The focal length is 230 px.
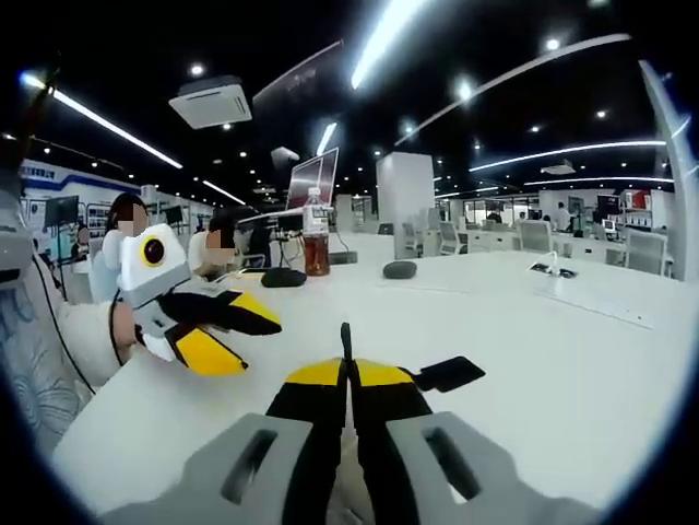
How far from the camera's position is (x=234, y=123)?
2937 mm

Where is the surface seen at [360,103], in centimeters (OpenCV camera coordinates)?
(20.2, -246.9, 300.6)

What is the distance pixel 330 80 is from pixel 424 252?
3.599 m

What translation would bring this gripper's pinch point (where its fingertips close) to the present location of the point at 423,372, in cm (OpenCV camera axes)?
(4.8, 3.3, 3.1)

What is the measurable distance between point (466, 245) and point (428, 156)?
9.052 ft

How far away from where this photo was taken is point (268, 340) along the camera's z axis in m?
0.228

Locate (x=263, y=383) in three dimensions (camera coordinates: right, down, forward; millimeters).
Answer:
(-67, 98, 154)

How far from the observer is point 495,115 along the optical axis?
271.8 centimetres

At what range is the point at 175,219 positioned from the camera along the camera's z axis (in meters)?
4.171

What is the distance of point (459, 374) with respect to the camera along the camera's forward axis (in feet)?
0.483

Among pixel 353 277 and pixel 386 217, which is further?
pixel 386 217

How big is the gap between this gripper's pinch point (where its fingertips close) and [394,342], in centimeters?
10.0

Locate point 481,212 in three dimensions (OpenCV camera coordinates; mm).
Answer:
(3178, -1131, 4746)

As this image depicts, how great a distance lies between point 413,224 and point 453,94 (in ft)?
8.527

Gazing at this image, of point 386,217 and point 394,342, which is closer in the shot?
point 394,342

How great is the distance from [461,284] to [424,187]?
15.588 ft

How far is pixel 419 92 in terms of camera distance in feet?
8.420

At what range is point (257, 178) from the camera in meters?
5.470

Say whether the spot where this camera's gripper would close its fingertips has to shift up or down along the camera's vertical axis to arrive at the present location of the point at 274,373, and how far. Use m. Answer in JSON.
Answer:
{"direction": "down", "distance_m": 0.040}

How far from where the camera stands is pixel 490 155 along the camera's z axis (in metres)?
4.253

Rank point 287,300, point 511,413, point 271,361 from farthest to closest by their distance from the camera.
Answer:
point 287,300, point 271,361, point 511,413

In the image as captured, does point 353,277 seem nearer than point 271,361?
No

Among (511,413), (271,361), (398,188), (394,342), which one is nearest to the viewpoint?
(511,413)

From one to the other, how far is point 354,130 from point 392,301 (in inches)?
173.95

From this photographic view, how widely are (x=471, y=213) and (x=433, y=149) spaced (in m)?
1.798

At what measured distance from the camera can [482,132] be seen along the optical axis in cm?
344.0

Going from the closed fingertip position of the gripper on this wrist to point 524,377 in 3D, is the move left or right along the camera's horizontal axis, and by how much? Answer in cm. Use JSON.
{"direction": "right", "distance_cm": 12.9}
